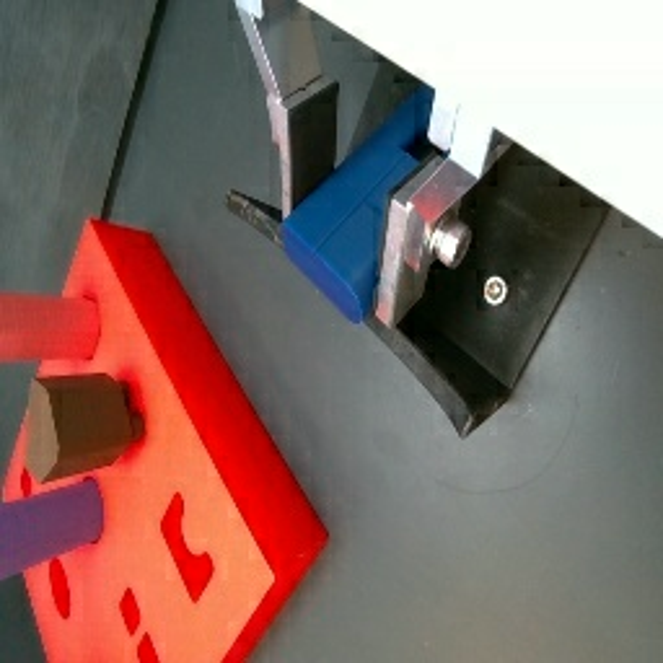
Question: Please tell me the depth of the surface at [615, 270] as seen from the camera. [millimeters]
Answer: 162 mm

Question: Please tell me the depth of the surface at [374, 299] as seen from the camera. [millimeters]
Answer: 147 mm

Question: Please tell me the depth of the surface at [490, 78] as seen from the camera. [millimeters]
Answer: 70 mm

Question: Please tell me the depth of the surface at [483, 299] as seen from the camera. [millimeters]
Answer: 182 mm

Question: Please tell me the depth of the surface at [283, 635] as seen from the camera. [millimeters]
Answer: 251 mm

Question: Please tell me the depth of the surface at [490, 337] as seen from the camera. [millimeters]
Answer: 180 mm

